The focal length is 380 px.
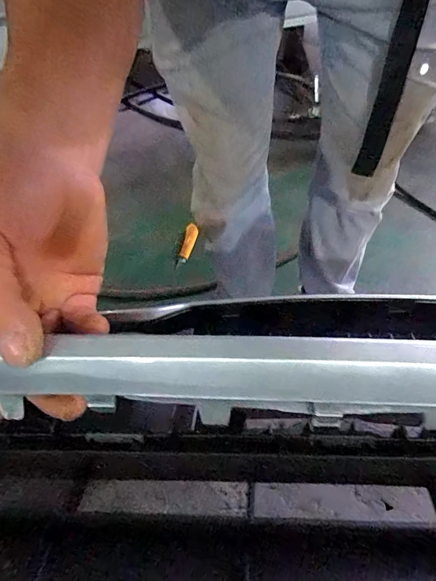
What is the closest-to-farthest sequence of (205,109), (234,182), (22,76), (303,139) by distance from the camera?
(22,76), (205,109), (234,182), (303,139)

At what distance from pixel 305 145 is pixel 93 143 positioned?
1.29 meters

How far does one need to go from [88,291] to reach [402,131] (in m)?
0.46

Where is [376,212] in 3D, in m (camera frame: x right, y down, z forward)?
(0.256, -0.128, 0.591)

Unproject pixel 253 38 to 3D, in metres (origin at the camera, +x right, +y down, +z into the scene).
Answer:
(0.045, -0.304, 0.452)

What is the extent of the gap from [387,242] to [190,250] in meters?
0.57

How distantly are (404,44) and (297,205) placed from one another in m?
1.01

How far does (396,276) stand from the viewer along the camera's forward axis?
1005 millimetres

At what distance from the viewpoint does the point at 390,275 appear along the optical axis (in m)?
1.01

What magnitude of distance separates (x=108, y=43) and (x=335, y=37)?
328mm

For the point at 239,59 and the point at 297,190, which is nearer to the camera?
the point at 239,59

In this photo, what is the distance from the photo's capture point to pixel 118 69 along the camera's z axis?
0.27m

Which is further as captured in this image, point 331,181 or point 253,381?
point 331,181

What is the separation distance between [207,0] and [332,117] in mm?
216

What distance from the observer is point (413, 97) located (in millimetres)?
462

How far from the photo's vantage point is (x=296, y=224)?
1.44 meters

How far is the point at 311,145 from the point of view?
1.38m

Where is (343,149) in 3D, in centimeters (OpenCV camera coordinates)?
(18.2, -20.5, 53.2)

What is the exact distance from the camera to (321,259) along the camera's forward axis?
707 millimetres

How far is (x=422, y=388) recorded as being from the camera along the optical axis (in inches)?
6.76

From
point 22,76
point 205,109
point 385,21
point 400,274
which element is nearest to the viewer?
point 22,76

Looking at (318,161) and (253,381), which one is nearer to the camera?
(253,381)

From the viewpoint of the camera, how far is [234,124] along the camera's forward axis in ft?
1.65
